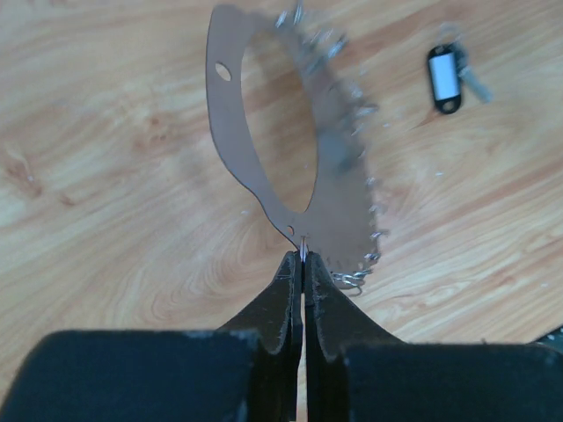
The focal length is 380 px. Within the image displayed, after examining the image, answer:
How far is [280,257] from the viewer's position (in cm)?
27.4

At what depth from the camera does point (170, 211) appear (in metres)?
0.265

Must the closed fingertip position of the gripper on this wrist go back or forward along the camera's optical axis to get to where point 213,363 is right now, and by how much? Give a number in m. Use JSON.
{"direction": "back", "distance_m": 0.116}

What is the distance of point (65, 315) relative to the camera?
0.876 ft

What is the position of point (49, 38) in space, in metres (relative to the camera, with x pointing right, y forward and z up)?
(-0.146, 0.249, 0.109)

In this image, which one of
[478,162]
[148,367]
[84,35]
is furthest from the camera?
[478,162]

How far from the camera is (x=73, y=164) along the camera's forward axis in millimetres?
258

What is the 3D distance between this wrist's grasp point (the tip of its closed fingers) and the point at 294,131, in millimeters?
137

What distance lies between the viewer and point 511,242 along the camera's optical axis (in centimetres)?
28.4

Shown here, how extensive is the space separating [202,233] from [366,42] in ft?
0.574

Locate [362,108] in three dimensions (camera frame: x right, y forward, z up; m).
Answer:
(0.058, 0.266, 0.072)

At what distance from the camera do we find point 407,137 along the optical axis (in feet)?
0.887

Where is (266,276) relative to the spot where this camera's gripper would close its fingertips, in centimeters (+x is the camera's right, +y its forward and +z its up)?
(-1.9, 12.5, -2.8)

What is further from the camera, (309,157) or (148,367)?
(309,157)

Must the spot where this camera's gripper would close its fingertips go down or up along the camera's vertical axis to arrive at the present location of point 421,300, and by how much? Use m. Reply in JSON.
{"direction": "down", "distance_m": 0.049}

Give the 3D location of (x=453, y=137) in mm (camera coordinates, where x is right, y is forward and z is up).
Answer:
(127, 272, 54)

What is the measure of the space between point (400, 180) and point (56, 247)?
242 millimetres

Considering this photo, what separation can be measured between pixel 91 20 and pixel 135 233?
13.9cm

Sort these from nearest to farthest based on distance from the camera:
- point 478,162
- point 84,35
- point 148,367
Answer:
point 148,367 → point 84,35 → point 478,162

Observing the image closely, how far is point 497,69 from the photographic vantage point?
0.270m

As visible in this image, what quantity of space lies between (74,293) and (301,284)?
21.7 cm

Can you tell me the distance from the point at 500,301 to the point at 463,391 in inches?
12.13

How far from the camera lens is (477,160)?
27.5 centimetres

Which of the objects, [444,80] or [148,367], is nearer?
[148,367]

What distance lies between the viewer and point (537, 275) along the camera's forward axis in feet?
0.945
